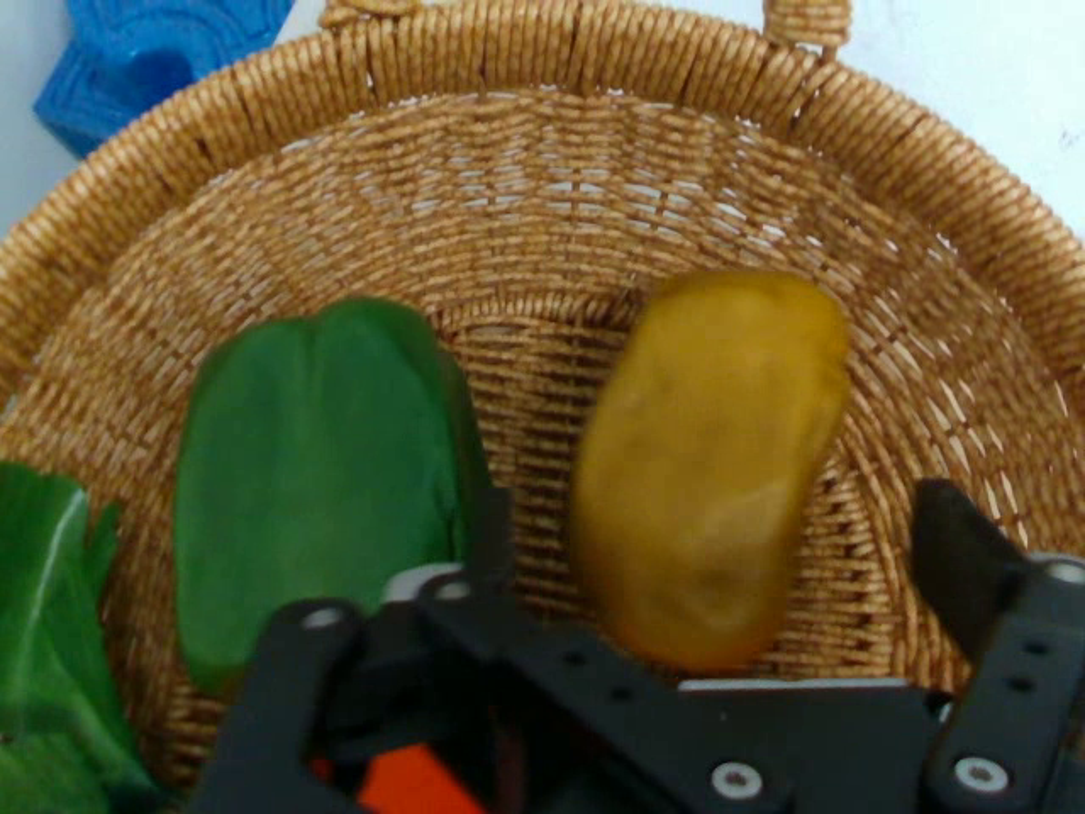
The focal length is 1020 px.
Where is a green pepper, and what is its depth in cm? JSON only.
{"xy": [333, 473], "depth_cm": 21.4}
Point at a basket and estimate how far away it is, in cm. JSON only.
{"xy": [499, 165], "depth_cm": 26.2}
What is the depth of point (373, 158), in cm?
25.7
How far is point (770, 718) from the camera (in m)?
0.113
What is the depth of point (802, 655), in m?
0.252
